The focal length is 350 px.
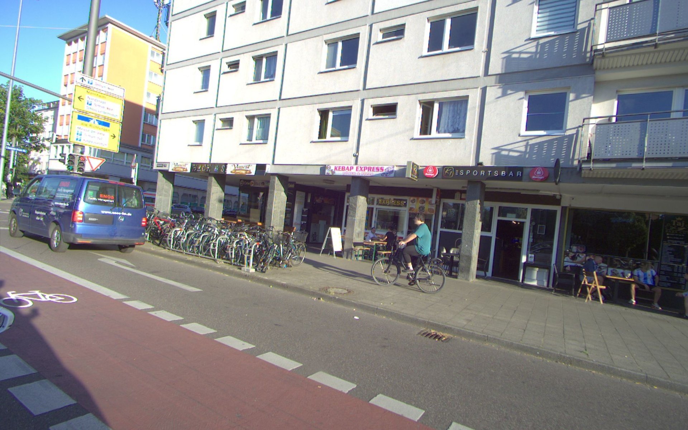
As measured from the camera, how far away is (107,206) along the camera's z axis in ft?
36.5

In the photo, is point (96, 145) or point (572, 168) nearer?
point (572, 168)

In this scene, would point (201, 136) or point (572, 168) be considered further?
point (201, 136)

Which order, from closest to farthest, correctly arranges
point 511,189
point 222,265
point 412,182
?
point 222,265 < point 511,189 < point 412,182

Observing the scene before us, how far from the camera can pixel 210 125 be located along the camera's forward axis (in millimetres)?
18295

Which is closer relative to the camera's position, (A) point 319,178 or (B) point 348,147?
(B) point 348,147

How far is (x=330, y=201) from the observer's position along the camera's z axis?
20.1 metres

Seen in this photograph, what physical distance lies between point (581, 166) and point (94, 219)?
42.0 feet

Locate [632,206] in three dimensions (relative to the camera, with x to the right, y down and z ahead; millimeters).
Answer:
(8994, -542, 11088)

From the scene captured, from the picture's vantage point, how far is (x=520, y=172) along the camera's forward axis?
10.4 m

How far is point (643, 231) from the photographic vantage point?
57.0 ft

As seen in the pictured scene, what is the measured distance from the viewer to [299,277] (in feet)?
29.1

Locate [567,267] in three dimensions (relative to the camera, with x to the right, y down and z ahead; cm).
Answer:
(744, 137, 1185)

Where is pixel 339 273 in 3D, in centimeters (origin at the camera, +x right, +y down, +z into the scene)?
(-18, 136, 1030)

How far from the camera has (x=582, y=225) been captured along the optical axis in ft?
61.7

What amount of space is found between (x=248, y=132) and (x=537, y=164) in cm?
1267

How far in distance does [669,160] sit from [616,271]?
14.4 ft

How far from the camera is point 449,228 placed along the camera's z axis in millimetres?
15451

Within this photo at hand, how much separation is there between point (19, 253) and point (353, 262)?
9.22 metres

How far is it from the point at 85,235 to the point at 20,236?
3.71m

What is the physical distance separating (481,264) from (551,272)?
2.20 m

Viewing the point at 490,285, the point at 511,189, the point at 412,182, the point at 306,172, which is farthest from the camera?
the point at 306,172

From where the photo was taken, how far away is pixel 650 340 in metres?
6.48
